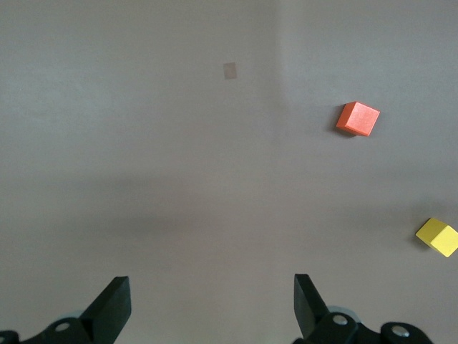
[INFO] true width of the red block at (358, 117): 6.1 cm
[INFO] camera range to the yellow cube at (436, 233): 53.9 cm
